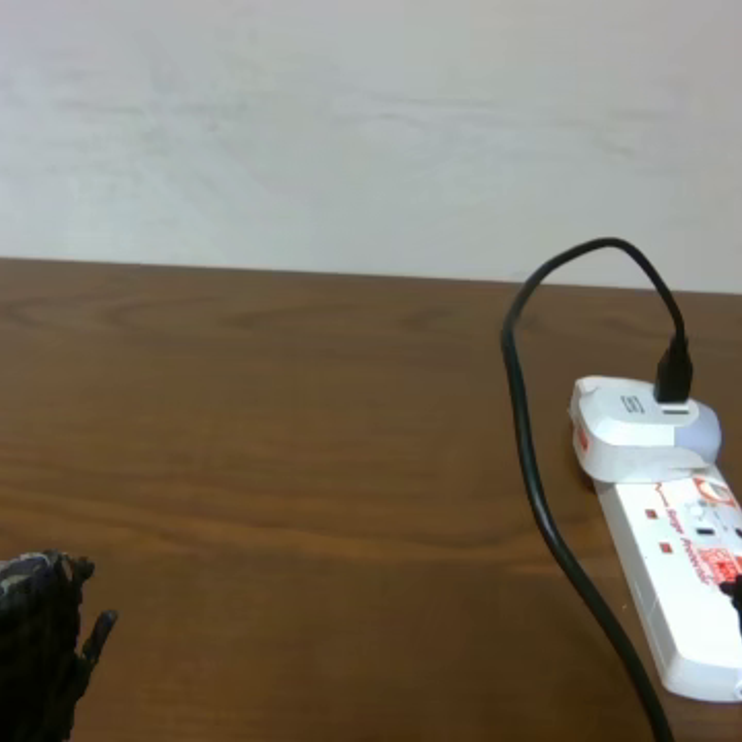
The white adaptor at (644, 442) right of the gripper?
Yes.

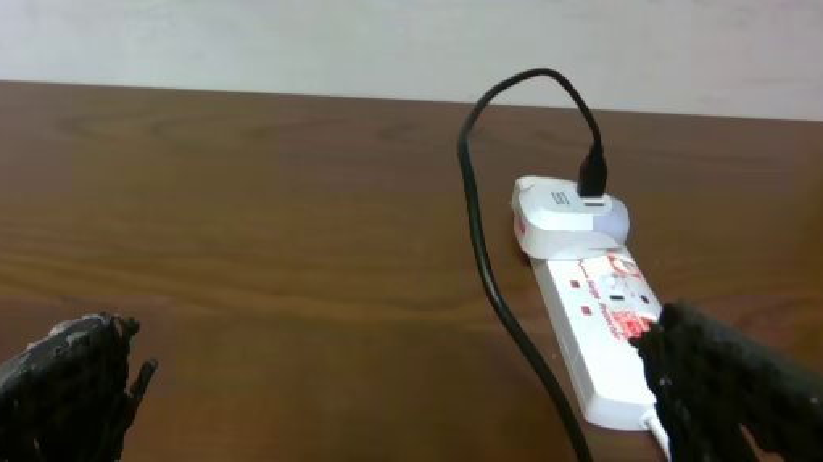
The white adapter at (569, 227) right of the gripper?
Yes.

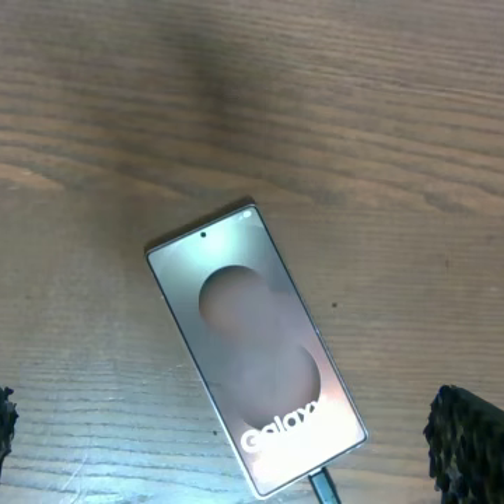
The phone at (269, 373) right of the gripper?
Yes.

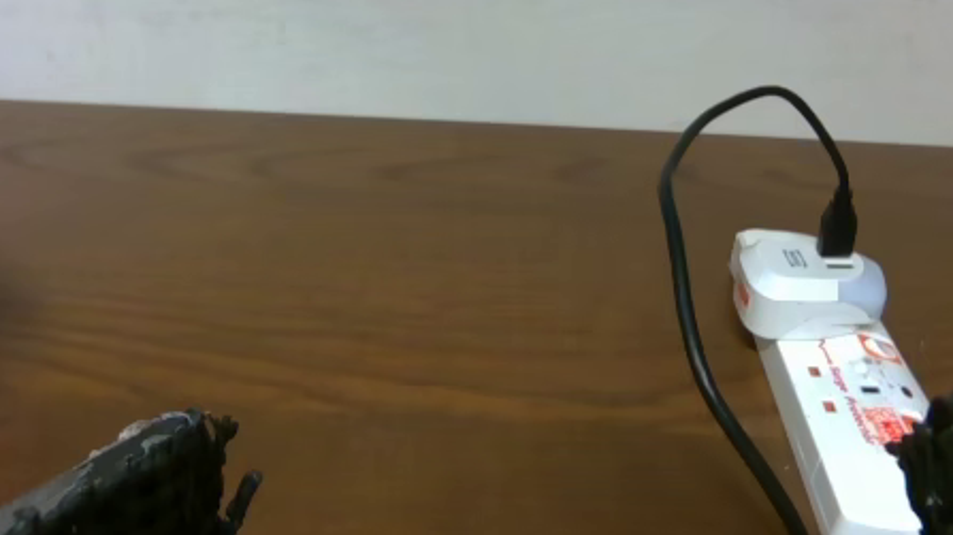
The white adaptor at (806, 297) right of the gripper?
Yes.

